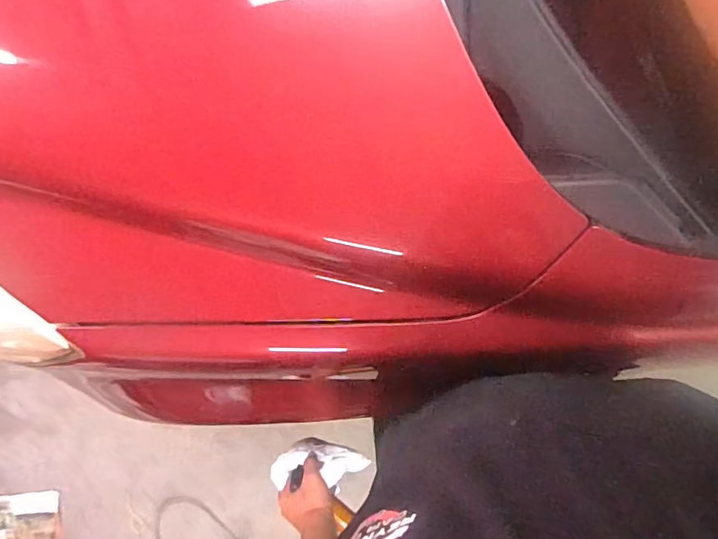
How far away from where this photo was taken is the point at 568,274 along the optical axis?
46.7cm

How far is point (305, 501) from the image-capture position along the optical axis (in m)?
0.69

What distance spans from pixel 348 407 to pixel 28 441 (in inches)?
45.13

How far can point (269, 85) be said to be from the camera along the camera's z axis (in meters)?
2.36

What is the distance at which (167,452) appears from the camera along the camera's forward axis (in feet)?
4.73

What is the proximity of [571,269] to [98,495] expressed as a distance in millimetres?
1434

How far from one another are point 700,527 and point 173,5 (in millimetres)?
2392

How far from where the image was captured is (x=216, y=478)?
143.5 centimetres

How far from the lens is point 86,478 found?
141.2 cm

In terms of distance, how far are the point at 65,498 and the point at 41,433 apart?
0.640 feet

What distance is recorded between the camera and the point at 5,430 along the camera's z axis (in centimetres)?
145.4

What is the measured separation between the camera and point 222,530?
4.672ft

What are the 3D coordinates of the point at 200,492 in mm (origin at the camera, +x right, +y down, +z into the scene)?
(-433, 630, 1431)

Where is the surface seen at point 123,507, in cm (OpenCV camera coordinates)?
(-63.1, 65.5, 141.1)

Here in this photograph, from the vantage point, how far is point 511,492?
0.27 meters

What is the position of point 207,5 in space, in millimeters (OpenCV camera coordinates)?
(-607, -1078, 2253)

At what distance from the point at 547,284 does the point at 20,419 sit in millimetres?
1541
